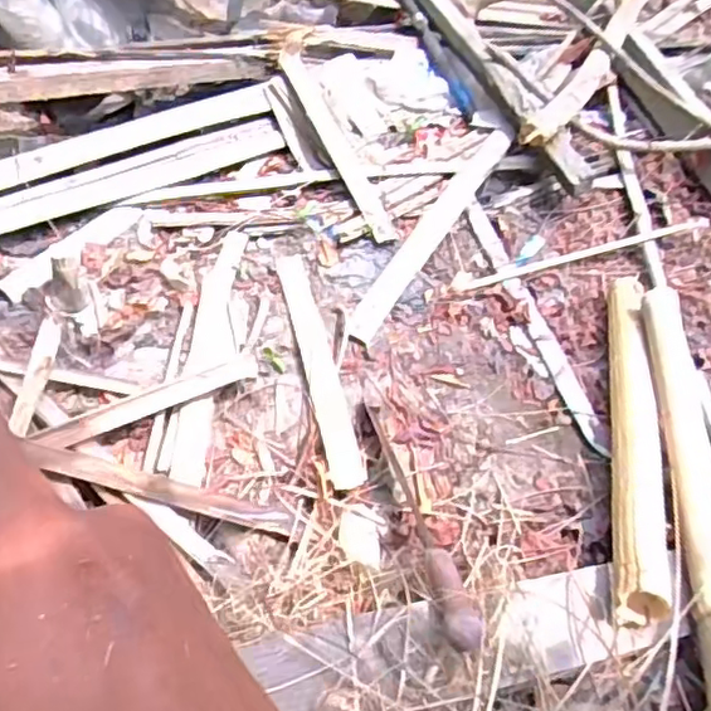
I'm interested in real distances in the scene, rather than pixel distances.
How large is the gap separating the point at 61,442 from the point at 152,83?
2.570 feet

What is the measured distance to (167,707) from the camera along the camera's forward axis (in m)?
0.127

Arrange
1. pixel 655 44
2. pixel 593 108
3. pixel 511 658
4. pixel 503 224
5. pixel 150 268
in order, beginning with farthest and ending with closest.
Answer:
pixel 655 44
pixel 593 108
pixel 503 224
pixel 150 268
pixel 511 658

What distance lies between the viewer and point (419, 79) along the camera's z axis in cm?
158.5

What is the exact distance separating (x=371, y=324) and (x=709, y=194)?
80.0cm

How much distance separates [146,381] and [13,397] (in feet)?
0.555

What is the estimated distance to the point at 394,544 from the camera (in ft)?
2.860

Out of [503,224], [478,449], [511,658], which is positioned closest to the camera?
[511,658]

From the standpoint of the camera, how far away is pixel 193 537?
0.823 metres

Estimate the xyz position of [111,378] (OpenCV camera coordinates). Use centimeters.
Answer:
(-33.5, 3.1, 100.5)

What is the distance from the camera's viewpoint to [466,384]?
1.075 metres

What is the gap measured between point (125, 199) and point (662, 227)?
3.265 feet

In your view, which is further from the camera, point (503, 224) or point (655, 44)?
point (655, 44)

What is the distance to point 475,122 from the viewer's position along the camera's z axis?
152.5 cm

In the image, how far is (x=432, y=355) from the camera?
1.101m

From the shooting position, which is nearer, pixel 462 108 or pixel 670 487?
pixel 670 487

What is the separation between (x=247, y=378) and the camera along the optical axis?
1.026 metres

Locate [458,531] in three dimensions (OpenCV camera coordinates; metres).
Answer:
(0.124, 0.213, 0.897)

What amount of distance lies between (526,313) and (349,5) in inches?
41.52

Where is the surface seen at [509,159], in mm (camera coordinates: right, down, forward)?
(290, -371, 1431)

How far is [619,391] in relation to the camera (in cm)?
103.6

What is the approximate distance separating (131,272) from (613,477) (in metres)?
0.765

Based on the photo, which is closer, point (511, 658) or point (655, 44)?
point (511, 658)
